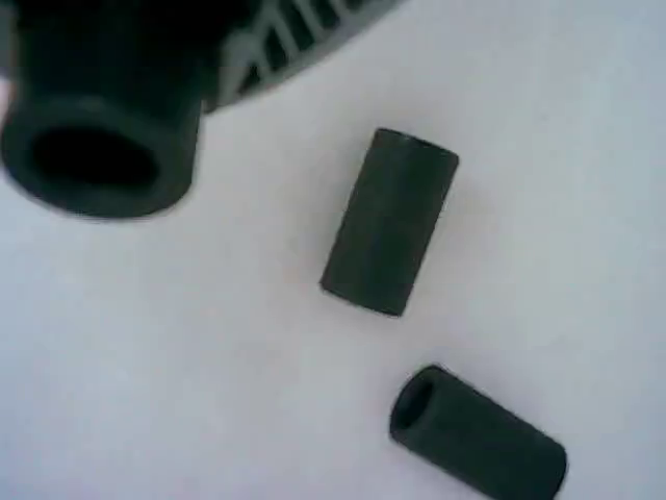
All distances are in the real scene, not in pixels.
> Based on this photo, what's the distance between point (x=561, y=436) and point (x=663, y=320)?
68 millimeters
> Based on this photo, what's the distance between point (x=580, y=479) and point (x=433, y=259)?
110 millimeters
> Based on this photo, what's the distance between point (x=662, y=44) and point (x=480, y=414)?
196 millimeters
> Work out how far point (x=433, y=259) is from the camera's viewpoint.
221 millimeters
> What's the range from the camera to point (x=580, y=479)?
198 millimeters
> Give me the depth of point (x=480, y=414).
197 millimeters
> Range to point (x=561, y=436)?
202 millimeters
